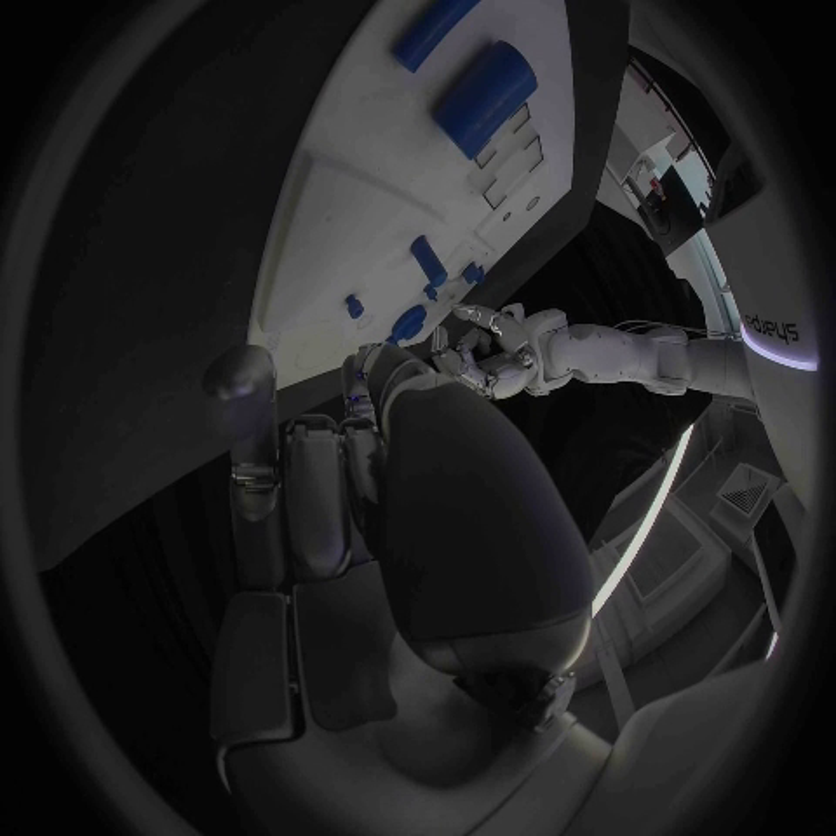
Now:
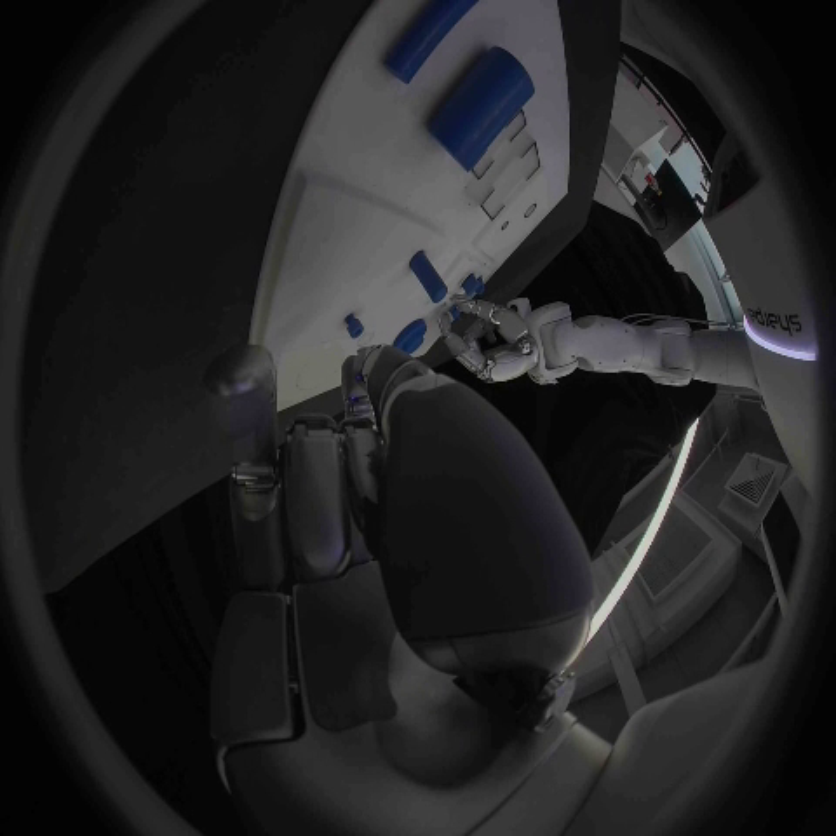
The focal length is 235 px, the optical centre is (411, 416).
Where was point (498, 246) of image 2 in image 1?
[500, 237]
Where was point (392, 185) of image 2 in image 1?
[396, 170]
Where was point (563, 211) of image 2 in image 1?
[566, 206]
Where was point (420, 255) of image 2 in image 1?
[421, 240]
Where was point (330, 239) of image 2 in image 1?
[333, 219]
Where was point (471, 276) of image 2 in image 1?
[472, 264]
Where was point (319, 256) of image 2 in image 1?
[322, 236]
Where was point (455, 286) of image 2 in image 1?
[456, 273]
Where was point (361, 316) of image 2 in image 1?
[362, 296]
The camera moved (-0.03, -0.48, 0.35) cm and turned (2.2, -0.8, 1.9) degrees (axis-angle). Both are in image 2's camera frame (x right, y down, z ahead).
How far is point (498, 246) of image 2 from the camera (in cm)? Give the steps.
In image 1: (500, 237)
Lens distortion: too large to triangulate
Estimated depth ≈ 28.8 cm
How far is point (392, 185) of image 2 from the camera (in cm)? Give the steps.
In image 1: (396, 170)
Lens distortion: small
Corrected for the turn = (396, 170) rotated by (-2.2, 0.8, -1.9) degrees = (392, 189)
Parallax in y = 189 - 185 = 4 px, too small to triangulate
Estimated depth ≈ 12.2 cm
